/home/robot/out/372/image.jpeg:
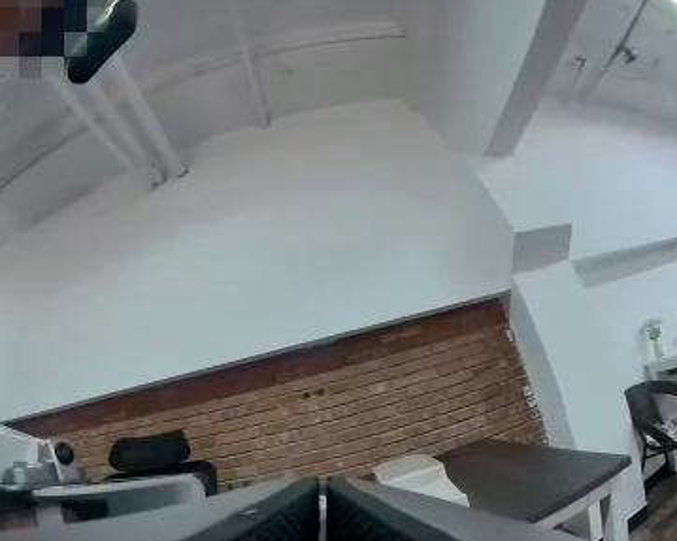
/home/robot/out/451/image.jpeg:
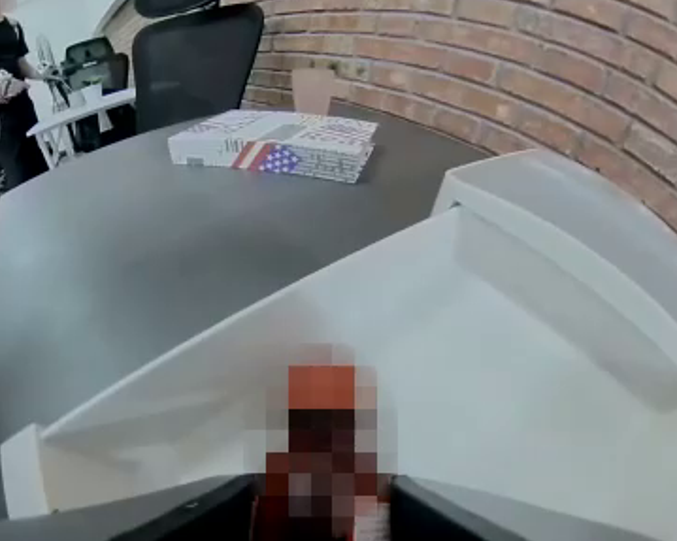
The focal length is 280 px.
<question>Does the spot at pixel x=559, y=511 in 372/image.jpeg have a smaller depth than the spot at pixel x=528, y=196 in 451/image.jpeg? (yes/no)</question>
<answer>No</answer>
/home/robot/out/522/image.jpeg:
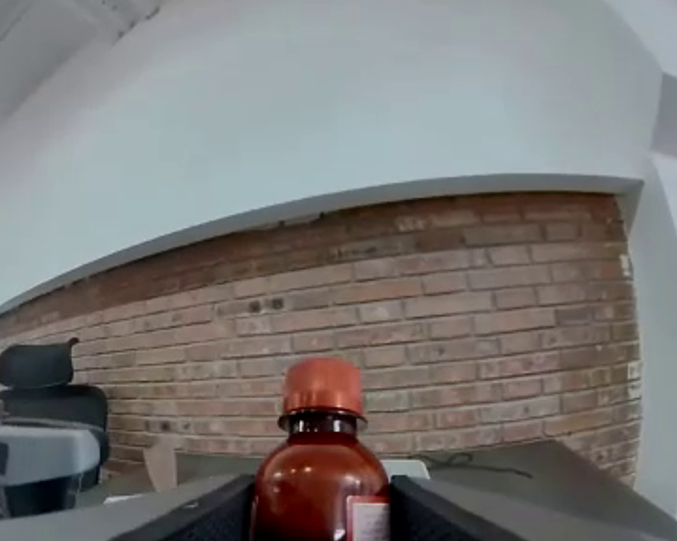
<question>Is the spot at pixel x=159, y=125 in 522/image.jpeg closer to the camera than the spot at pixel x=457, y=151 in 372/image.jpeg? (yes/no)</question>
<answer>Yes</answer>
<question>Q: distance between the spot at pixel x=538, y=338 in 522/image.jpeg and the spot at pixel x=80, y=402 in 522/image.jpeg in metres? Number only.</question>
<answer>1.37</answer>
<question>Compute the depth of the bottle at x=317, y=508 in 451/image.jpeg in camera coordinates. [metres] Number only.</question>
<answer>0.07</answer>
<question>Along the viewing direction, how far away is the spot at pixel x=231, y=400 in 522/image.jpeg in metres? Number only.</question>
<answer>0.77</answer>
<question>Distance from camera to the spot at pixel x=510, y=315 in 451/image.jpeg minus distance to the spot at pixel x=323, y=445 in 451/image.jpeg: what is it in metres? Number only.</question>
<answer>0.09</answer>
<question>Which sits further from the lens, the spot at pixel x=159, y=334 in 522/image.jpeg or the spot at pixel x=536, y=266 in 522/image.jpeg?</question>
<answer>spot at pixel x=159, y=334 in 522/image.jpeg</answer>
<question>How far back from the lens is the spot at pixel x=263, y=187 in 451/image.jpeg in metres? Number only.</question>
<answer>0.32</answer>
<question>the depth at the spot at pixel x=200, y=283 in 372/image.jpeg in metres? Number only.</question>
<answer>1.45</answer>
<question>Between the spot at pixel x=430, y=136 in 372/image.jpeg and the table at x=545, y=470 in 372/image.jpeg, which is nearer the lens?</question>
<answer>table at x=545, y=470 in 372/image.jpeg</answer>
